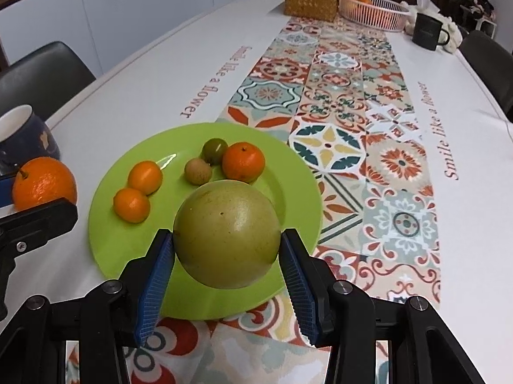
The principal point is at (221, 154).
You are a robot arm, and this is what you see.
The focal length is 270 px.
> Assuming the axes x right, y down, z forward, what is the location of the dark blue mug in centimetres relative to the camera?
(-23.7, -2.7, 24.2)
